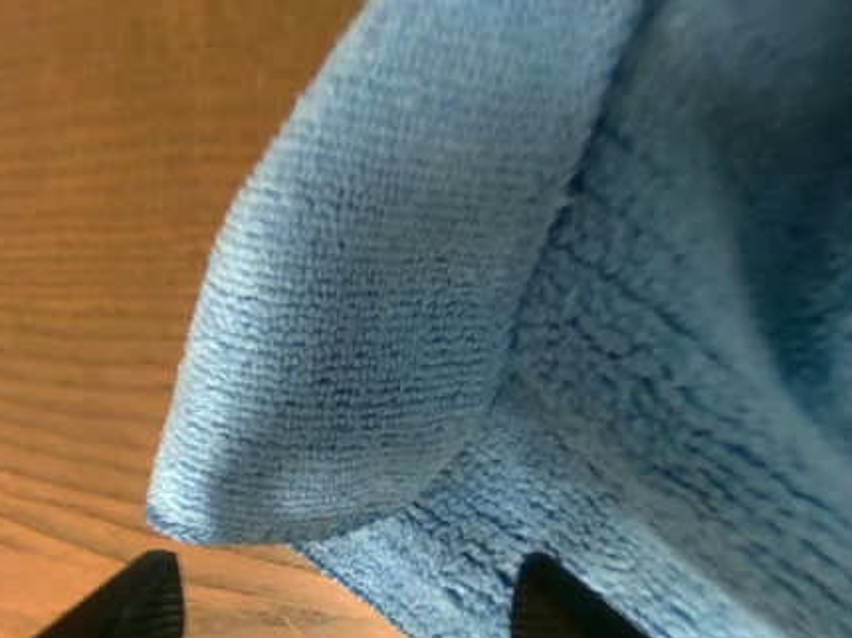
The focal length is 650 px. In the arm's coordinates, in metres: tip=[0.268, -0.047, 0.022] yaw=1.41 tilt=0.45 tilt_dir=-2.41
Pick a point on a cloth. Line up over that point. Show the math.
Cloth: pixel (581, 327)
Spot straight below the gripper: (382, 520)
Error right in the image ≈ 0.032 m
Error up in the image ≈ 0.037 m
Image right, in the arm's axes = (cos(yaw), sin(yaw)) = (cos(1.41), sin(1.41)) = (0.160, 0.987)
Image up, in the arm's axes = (-sin(yaw), cos(yaw)) = (-0.987, 0.160)
Move = error right × image right + error up × image up = 0.032 × (0.160, 0.987) + 0.037 × (-0.987, 0.160) = (-0.031, 0.038) m
New position = tip + move = (0.268, -0.047) + (-0.031, 0.038) = (0.237, -0.009) m
Distance to move = √((-0.031)² + 0.038²) = 0.049 m
Already lined up (within 0.02 m)? 0.049 ≥ 0.02, so no
